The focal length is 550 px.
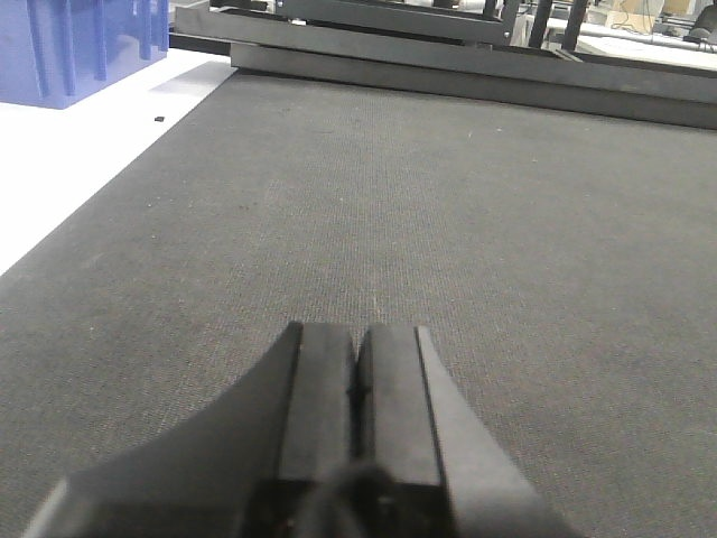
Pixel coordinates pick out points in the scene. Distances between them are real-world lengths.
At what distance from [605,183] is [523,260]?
268 mm

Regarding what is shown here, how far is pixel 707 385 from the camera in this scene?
331 mm

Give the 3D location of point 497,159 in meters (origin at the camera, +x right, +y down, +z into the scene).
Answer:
(0.188, -0.104, 0.684)

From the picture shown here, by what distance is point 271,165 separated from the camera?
0.589 meters

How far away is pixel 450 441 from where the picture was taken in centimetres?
7.9

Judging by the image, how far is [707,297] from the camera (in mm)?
430

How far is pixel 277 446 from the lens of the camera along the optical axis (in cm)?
7.4

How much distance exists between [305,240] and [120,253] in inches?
5.38

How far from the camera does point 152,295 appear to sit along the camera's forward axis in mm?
354

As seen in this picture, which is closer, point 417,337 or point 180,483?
point 180,483

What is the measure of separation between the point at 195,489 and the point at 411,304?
32.0 centimetres

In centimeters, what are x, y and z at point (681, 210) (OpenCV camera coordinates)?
(36.0, -3.7, 59.8)

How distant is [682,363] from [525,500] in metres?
0.339

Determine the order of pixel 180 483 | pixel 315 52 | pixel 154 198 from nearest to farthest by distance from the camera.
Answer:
pixel 180 483, pixel 154 198, pixel 315 52

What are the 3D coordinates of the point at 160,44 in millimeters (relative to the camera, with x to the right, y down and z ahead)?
(-324, -351, 977)

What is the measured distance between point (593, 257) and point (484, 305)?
0.486ft

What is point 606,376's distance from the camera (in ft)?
1.075

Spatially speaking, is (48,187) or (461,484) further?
(48,187)

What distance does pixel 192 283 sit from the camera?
371 mm

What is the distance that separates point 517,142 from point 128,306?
1.903 ft

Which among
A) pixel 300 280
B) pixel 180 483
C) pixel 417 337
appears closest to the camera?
pixel 180 483

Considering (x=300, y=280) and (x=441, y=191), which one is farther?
(x=441, y=191)

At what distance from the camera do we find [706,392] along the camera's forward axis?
32.4 cm
